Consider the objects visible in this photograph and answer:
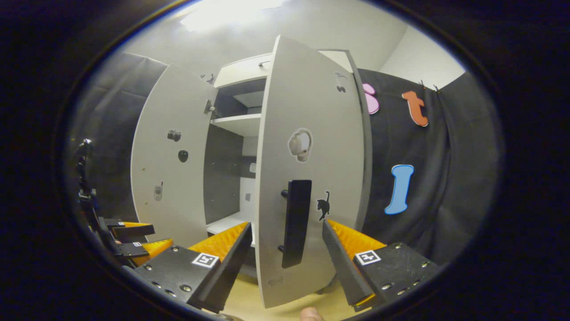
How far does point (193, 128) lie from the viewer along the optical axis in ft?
1.18

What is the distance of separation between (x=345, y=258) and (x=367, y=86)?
0.88 metres

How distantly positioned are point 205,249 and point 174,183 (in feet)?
1.09

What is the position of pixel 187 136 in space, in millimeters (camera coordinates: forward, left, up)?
(343, 290, 93)

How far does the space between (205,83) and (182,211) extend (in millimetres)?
476

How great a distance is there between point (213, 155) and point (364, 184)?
19.74 inches

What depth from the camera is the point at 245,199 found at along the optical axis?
70.5 centimetres

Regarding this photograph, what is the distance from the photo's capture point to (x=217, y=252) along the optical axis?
3.18 inches

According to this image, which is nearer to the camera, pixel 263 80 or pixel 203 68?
pixel 263 80

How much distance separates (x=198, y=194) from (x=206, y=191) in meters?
0.05

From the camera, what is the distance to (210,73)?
2.091 ft

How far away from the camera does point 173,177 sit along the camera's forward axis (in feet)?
0.99

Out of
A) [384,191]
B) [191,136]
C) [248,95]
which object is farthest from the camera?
[384,191]

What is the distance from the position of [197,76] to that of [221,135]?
285 millimetres

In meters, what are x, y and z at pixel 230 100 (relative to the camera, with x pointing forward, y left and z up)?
(0.519, 0.235, 0.305)

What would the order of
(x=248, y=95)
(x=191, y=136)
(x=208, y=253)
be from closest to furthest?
1. (x=208, y=253)
2. (x=191, y=136)
3. (x=248, y=95)

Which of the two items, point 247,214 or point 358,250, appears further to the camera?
point 247,214

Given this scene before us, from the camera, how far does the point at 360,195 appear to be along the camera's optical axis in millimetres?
293

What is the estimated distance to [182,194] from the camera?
0.33 meters

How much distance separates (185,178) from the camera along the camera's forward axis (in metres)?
0.35

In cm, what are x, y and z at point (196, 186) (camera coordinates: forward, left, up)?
(39.3, 28.9, -8.4)

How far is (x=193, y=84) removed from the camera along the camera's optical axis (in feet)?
1.01

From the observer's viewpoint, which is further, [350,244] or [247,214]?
[247,214]
